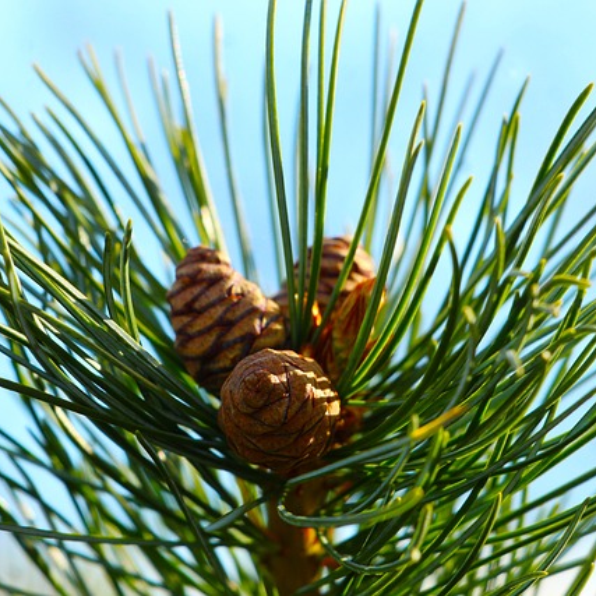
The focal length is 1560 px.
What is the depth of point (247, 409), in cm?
53.6
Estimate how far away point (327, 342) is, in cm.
58.9
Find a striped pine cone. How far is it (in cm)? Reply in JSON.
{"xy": [219, 317], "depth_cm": 57.8}
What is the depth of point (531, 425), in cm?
51.2
